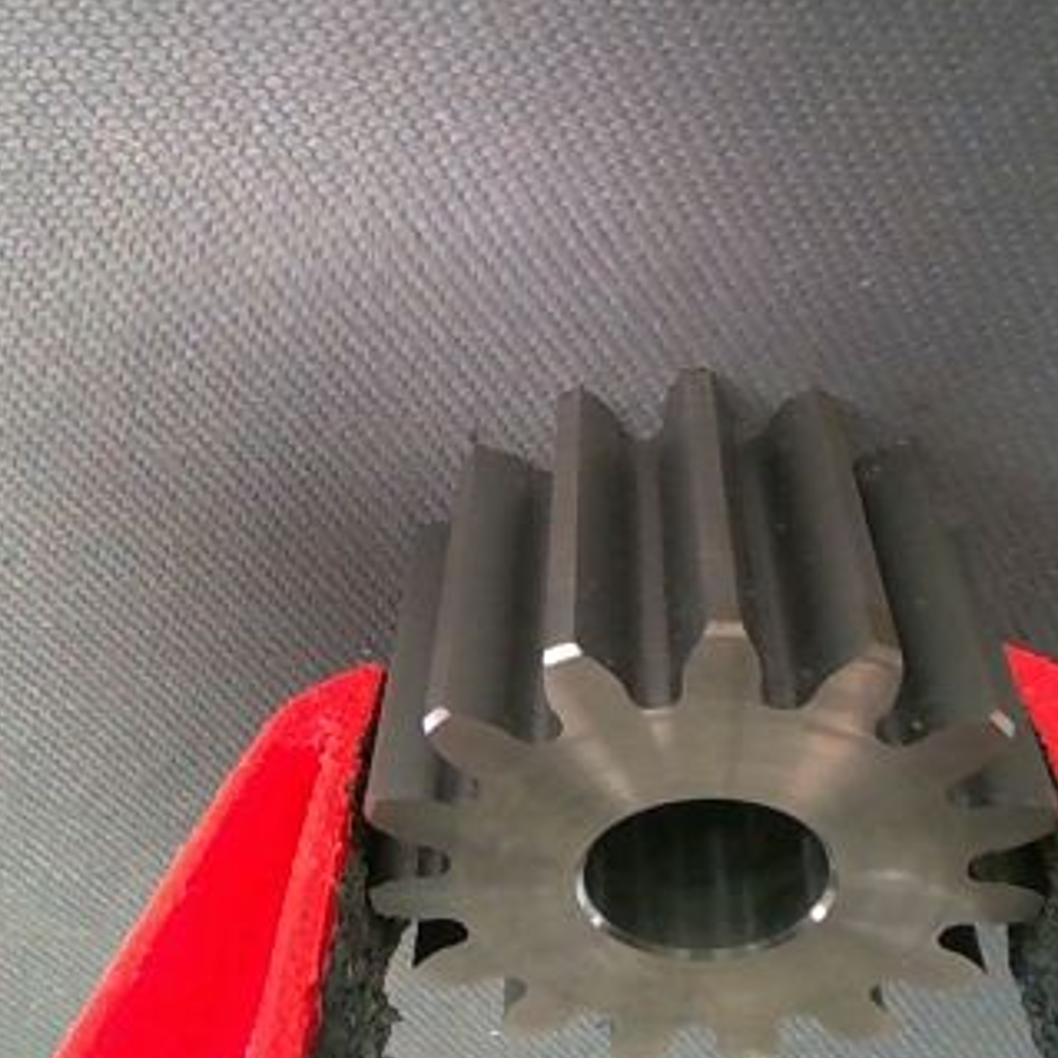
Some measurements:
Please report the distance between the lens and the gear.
About 7.4 centimetres.
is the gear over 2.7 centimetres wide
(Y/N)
Y
